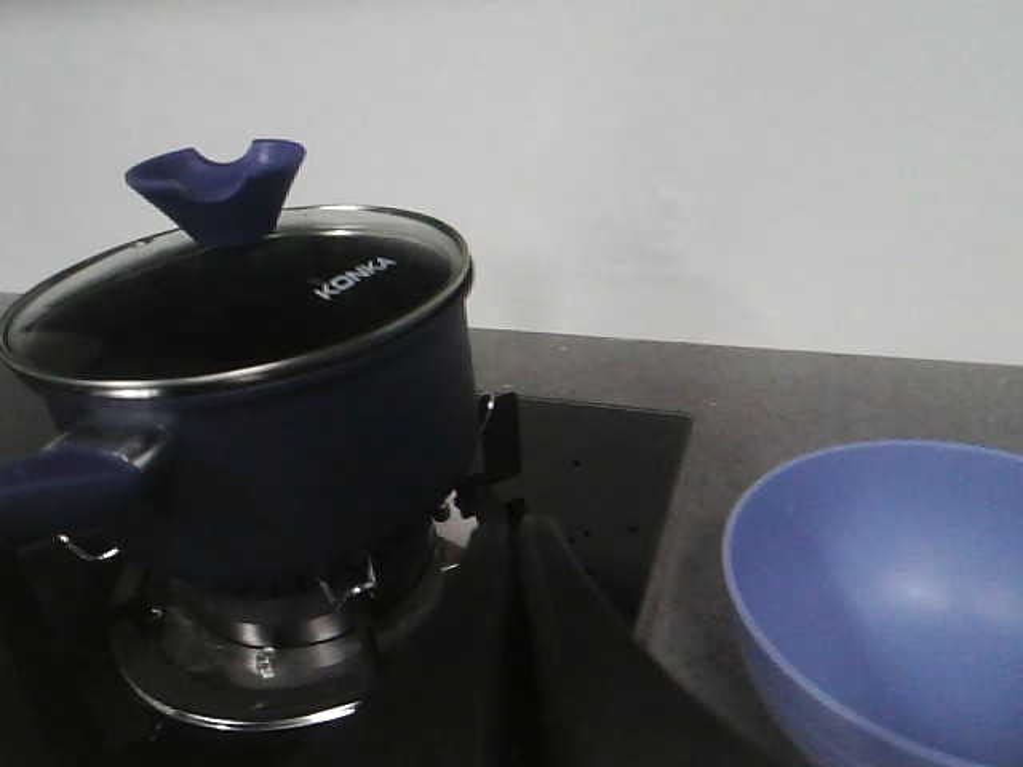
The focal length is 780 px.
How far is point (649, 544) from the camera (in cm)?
36.8
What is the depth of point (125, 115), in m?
0.58
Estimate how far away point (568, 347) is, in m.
0.56
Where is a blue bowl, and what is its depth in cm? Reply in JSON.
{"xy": [875, 552], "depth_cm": 31.8}
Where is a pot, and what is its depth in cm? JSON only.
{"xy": [261, 400], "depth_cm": 23.7}
